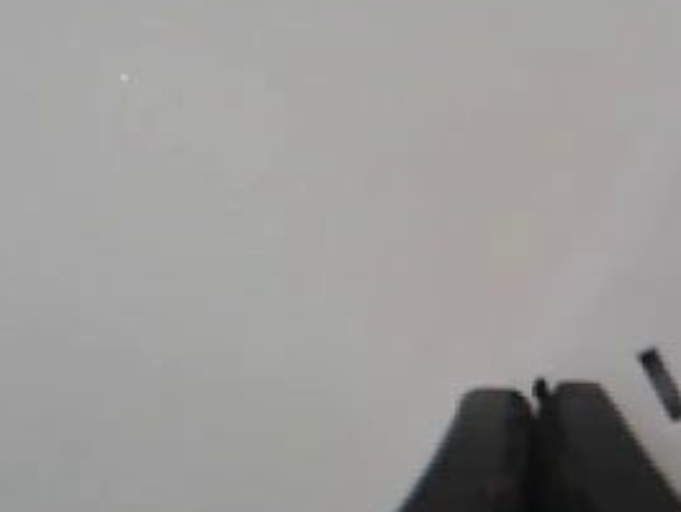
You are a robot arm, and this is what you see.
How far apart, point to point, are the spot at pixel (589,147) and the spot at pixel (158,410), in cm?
Just about 6 centimetres.
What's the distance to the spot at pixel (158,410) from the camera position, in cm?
Around 16 centimetres.
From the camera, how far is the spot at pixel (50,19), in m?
The depth is 0.16 metres.
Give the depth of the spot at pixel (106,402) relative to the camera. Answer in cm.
About 16 centimetres.
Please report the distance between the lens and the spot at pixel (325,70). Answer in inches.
Somewhere near 6 inches.
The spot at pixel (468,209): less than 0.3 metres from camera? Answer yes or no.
Yes.
